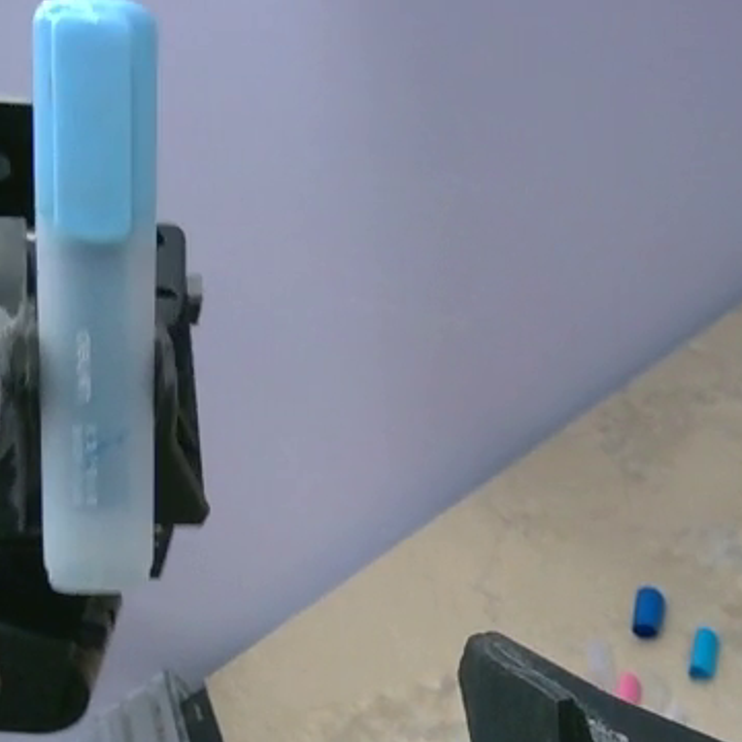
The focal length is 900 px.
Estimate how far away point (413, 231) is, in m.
0.702
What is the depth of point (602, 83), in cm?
69.3
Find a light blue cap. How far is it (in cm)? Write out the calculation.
Position in the image: (93, 31)
Endpoints: (34, 118), (155, 118)
Apparent size = 155 - 34 = 121 px
True size ≈ 2.3 cm
Depth = focal length * true size / apparent size = 900 * 2.3 / 121 = 17.1 cm
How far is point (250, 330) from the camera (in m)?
0.703
